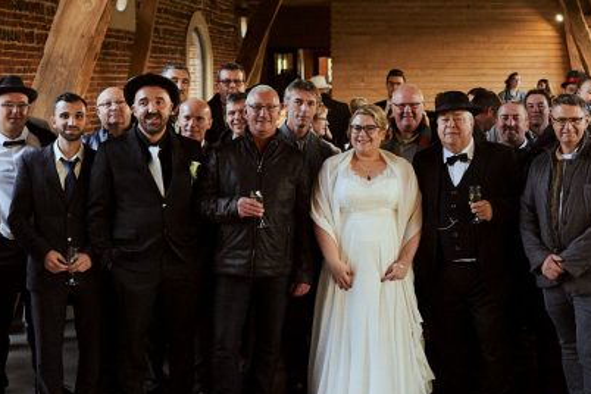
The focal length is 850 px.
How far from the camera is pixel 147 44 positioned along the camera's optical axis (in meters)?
9.84

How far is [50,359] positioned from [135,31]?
5.95 meters

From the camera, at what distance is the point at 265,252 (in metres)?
4.32

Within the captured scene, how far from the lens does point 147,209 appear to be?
4.34 metres

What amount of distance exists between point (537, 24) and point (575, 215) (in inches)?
518

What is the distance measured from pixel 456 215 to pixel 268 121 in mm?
1047

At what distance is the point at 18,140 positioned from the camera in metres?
4.97

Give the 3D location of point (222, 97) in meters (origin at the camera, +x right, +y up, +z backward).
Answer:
(-0.50, 0.71, -6.17)

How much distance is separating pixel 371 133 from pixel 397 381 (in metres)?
1.25

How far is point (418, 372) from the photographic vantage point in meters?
4.38

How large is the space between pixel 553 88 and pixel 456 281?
12982mm

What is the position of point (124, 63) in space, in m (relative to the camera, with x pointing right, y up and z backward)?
(-2.03, 1.63, -10.79)

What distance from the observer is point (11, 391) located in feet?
17.8

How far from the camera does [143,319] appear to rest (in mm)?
4443

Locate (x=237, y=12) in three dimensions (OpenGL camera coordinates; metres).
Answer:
(-1.03, 3.40, -15.90)

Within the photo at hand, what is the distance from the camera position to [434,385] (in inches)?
183

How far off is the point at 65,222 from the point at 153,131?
594 millimetres

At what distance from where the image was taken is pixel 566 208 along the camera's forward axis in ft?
12.7
